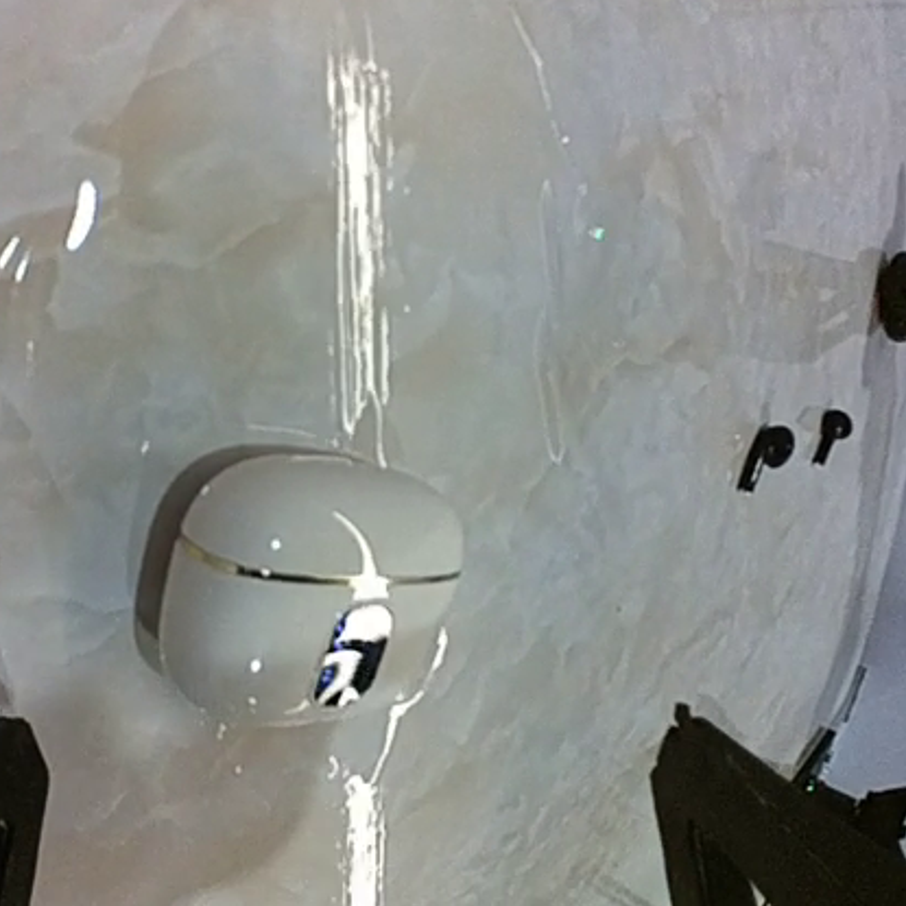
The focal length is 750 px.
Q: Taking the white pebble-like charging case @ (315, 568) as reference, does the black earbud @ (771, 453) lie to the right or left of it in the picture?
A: Right
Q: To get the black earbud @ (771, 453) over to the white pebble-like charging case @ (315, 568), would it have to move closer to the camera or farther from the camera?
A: Closer
